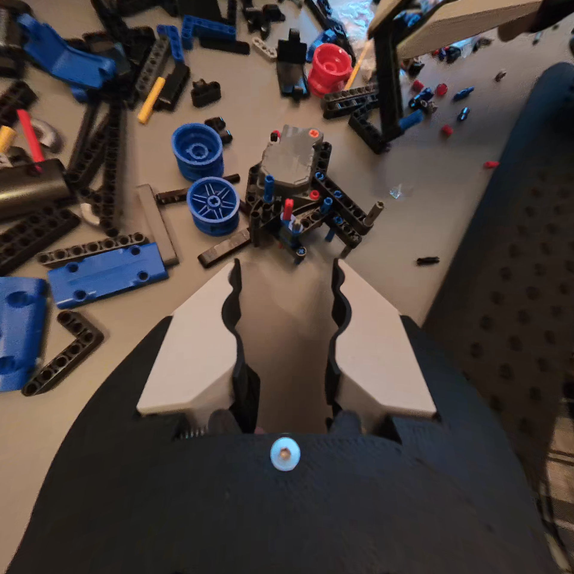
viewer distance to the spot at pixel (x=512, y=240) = 0.182 metres.
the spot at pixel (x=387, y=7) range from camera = 0.109 metres.
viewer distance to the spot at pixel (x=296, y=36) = 0.184 metres.
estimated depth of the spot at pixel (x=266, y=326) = 0.153 metres.
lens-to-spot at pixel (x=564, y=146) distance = 0.218 metres.
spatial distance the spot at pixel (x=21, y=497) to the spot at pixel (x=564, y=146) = 0.452 metres.
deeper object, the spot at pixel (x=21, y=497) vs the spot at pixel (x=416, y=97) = The spot at pixel (x=416, y=97).
